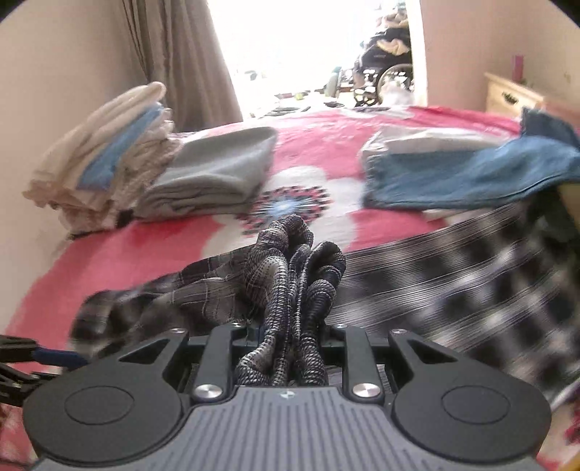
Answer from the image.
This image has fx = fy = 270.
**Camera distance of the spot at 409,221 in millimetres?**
It's roughly 290 millimetres from the lens.

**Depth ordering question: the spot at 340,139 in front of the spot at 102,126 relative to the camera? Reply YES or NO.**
NO.

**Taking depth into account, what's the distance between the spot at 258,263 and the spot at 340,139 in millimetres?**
423 millimetres or so.

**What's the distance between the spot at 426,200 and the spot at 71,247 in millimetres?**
Approximately 588 millimetres.

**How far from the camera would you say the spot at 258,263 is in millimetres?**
About 127 millimetres.

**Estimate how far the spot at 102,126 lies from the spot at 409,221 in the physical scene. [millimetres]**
It's about 502 millimetres.

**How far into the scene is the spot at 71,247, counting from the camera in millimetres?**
Close to 390 millimetres.

